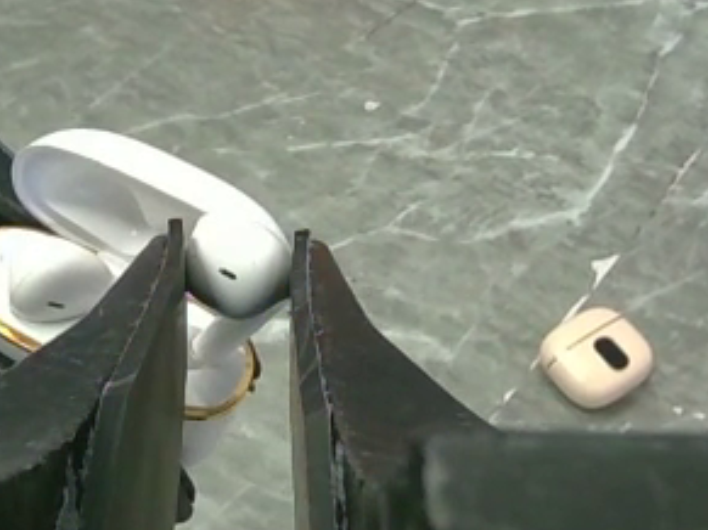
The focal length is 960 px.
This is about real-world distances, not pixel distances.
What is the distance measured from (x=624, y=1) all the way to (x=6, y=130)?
0.455 metres

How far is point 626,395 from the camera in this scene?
1.674 ft

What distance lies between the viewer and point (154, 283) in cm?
12.0

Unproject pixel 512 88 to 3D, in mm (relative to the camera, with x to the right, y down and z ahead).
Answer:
(105, -119, 642)

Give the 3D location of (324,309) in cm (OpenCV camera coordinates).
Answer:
(-0.4, 0.5, 11.1)

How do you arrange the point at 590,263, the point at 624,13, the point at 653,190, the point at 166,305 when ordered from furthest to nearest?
the point at 624,13 > the point at 653,190 > the point at 590,263 > the point at 166,305

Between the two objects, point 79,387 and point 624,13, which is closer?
point 79,387

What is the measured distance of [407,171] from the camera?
0.589m

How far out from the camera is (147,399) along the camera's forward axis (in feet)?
0.300

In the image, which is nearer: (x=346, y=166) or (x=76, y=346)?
(x=76, y=346)

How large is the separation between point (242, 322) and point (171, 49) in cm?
51.5

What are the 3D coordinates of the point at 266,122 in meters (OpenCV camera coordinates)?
(-0.056, -0.091, 0.604)

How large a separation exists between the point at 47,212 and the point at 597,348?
371 millimetres

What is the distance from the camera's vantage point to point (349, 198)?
22.48 inches

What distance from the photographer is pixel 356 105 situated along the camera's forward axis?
61.9 cm

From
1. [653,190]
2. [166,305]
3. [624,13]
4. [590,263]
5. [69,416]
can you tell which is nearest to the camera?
[69,416]

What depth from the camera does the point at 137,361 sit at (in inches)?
3.72

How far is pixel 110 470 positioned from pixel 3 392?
2.1 cm

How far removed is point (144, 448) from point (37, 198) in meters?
0.096

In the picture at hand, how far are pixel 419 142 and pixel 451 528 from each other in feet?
1.902

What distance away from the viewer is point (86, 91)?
60.7cm

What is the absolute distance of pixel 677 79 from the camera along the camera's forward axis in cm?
66.4
